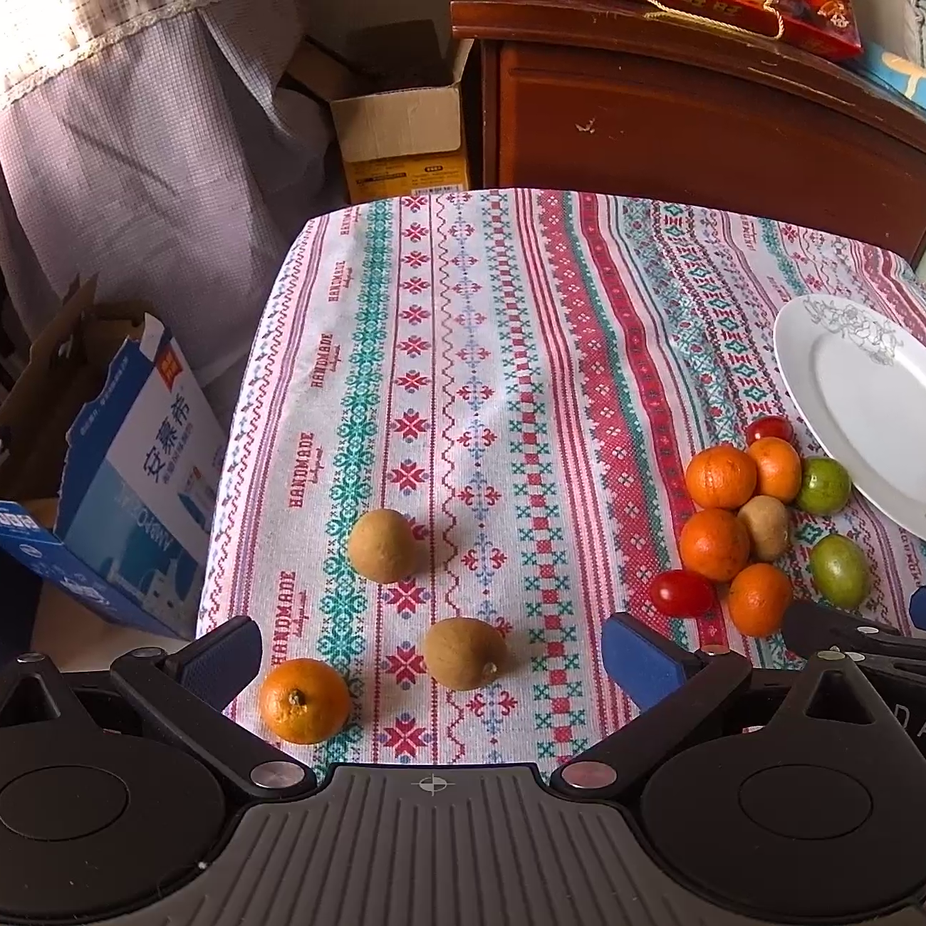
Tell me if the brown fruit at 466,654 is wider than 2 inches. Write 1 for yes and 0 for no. 0
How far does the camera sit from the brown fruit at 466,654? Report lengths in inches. 6.7 inches
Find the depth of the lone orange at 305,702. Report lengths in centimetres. 16.3 centimetres
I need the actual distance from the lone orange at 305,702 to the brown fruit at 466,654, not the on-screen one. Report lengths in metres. 0.056 metres
